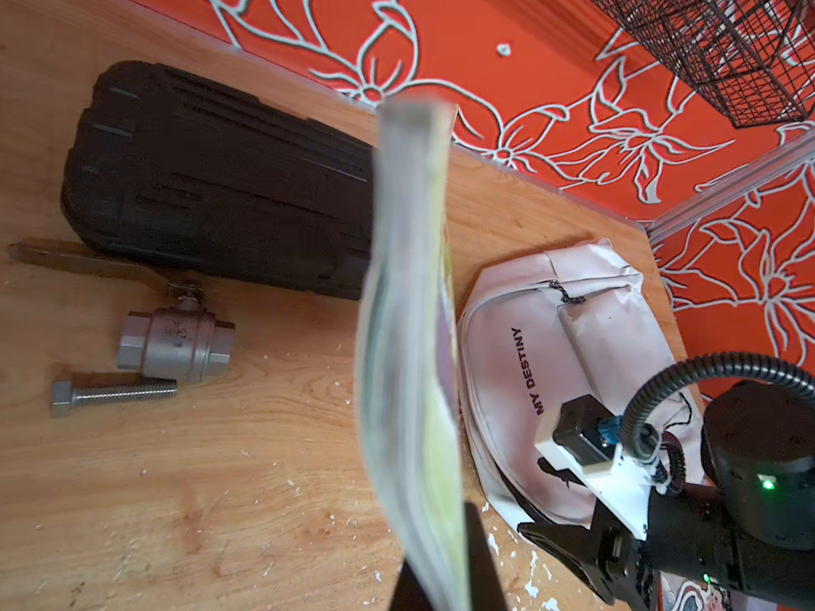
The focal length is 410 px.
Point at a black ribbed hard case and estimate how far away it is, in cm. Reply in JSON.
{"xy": [217, 191], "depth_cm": 30.0}
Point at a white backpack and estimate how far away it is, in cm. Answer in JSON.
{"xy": [524, 344], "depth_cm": 48.5}
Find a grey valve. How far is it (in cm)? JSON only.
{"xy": [176, 344], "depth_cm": 27.0}
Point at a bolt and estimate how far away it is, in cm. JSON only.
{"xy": [115, 393], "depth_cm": 26.7}
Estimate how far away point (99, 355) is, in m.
0.28
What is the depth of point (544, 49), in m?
0.52
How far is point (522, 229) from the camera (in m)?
0.62
